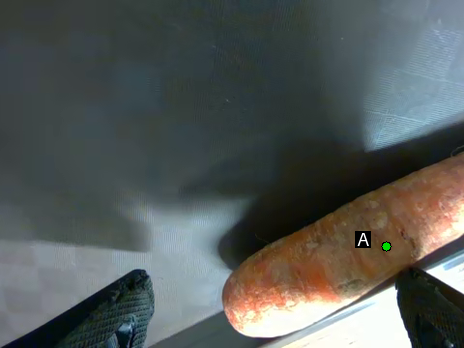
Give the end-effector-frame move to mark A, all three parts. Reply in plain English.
The arm brings its fingertips to mark A by translating the gripper 32 mm right, 17 mm up and 3 mm back.
